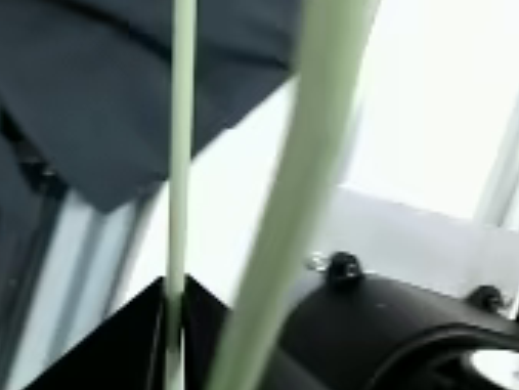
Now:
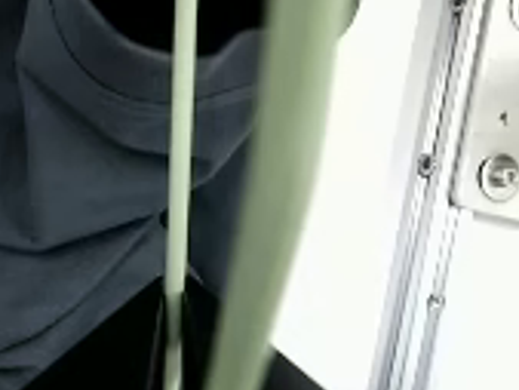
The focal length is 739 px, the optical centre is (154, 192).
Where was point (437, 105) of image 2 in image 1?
out of view
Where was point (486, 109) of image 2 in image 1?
out of view
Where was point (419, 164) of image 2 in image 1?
out of view
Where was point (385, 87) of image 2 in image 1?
out of view
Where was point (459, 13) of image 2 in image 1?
out of view
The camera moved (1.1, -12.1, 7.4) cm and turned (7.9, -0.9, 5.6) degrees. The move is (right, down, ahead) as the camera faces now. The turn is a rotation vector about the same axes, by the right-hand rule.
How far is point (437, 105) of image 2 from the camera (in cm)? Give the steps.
Same point in image 1: out of view, so can't triangulate
Depth by eye ≈ 29.6 cm
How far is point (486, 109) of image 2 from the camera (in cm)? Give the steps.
Same point in image 1: out of view, so can't triangulate
Depth by eye ≈ 29.3 cm
